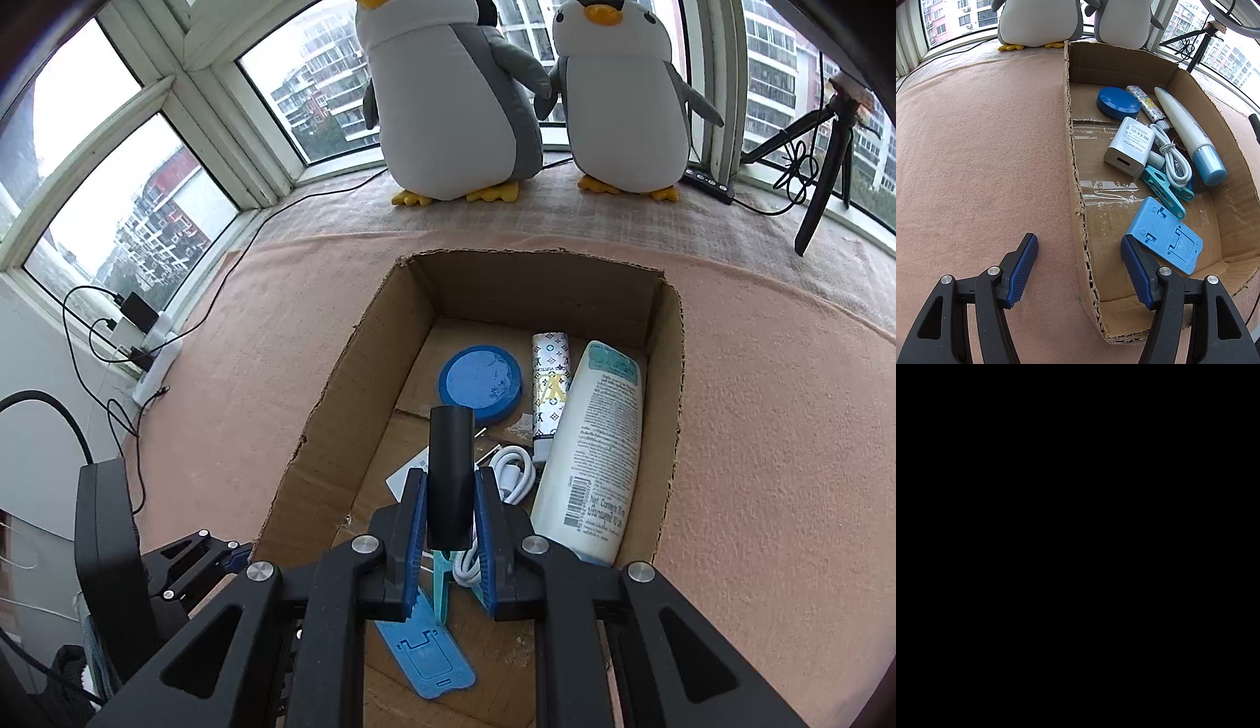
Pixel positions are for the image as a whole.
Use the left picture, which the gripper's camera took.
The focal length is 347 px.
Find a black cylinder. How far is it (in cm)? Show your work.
Pixel: (450, 471)
Edges: (451, 405), (451, 552)
Size in the image = 552 - 405 = 147 px
True size ≈ 5.1 cm
Distance from the camera = focal length * true size / size in the image = 347 * 5.1 / 147 = 12.0 cm
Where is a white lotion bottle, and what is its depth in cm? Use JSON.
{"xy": [597, 453], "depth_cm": 14.0}
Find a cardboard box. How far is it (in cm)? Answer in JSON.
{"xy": [670, 393], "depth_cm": 13.1}
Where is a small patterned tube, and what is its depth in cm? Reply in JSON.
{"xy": [550, 393], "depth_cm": 18.5}
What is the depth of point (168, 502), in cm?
27.6
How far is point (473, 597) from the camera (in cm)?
15.6
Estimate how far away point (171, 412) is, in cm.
34.4
